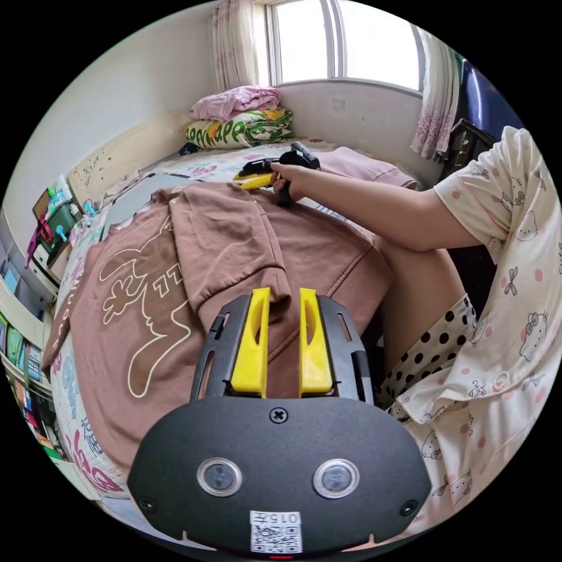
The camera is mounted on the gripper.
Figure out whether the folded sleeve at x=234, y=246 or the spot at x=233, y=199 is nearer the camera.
The folded sleeve at x=234, y=246.
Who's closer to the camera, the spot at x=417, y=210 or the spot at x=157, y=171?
The spot at x=417, y=210.
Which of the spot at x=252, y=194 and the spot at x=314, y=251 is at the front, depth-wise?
The spot at x=314, y=251.
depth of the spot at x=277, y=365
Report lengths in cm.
18.6 cm.
